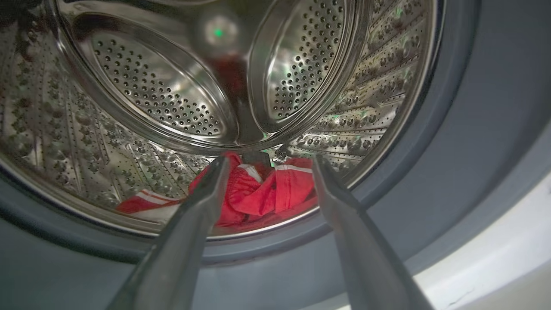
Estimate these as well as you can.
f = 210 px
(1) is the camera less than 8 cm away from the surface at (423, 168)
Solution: no
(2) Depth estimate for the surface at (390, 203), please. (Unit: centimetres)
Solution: Around 19.0 cm.
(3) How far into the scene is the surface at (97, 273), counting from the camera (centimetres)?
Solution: Somewhere near 15.4 cm.
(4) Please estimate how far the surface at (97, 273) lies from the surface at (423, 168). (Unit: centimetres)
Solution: Somewhere around 26.4 cm.
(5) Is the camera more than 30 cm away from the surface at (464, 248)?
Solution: no
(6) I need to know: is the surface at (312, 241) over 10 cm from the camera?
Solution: yes
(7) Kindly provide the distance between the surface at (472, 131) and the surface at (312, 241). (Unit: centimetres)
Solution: Somewhere around 17.2 cm.
